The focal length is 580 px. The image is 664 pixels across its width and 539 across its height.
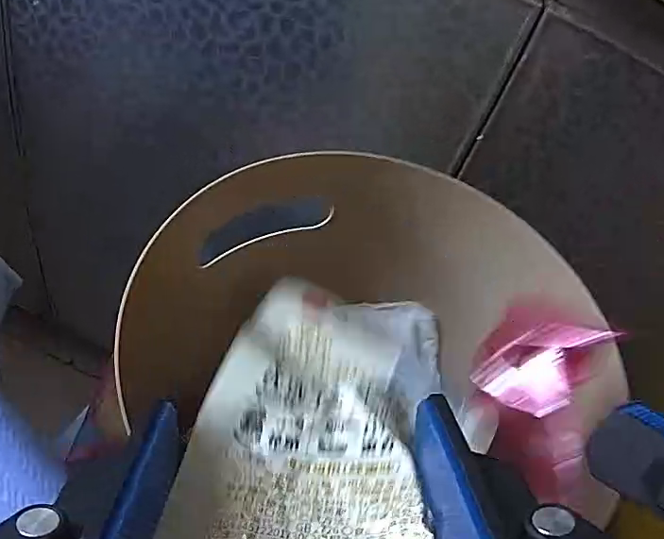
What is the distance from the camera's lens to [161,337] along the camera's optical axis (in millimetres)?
227

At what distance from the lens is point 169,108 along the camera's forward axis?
41.3 cm

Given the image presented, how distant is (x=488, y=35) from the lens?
1.021 feet

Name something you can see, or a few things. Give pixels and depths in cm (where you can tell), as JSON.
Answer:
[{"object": "white printed wrapper", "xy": [320, 480], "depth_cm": 12.2}, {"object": "pink foil wrapper", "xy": [531, 368]}, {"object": "round tan bin", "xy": [358, 195], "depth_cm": 29.2}]

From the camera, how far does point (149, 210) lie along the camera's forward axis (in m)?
0.50

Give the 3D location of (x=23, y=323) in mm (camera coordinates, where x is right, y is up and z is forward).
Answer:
(-461, -83, 780)

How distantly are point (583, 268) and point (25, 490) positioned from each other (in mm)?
399

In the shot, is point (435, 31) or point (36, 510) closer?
point (36, 510)

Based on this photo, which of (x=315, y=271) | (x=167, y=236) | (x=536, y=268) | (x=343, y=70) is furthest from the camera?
(x=343, y=70)

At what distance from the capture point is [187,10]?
1.146ft

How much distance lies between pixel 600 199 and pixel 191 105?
0.30 metres

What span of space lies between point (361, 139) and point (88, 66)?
8.61 inches

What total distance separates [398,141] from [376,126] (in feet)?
0.06

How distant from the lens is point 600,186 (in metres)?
0.36

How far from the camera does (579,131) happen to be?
0.34 metres

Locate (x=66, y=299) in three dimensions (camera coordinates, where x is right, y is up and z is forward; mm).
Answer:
(-326, -38, 662)

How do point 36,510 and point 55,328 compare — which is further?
point 55,328

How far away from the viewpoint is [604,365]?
0.806 feet
